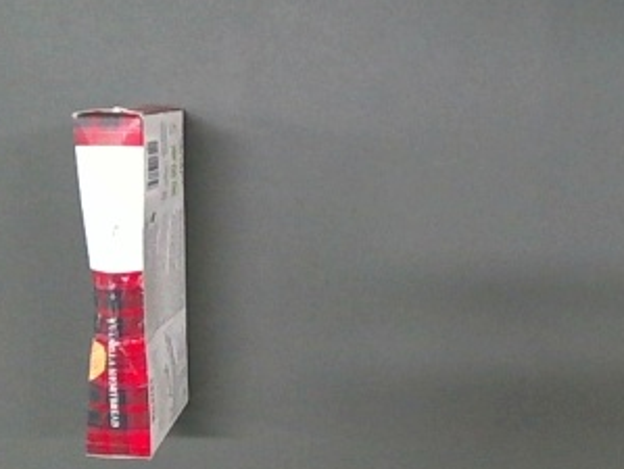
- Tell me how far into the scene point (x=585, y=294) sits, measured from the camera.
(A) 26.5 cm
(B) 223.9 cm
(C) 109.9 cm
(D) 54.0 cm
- (D)
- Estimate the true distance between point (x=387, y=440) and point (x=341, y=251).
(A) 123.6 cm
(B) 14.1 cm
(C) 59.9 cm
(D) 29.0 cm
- (B)
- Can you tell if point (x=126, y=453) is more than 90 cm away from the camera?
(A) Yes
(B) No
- (B)
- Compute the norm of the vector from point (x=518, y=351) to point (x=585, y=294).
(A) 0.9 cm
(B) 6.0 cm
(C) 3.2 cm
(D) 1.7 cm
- (B)
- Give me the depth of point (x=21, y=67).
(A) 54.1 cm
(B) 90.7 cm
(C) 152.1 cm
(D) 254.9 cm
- (A)
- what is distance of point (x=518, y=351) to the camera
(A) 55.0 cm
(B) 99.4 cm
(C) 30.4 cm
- (A)
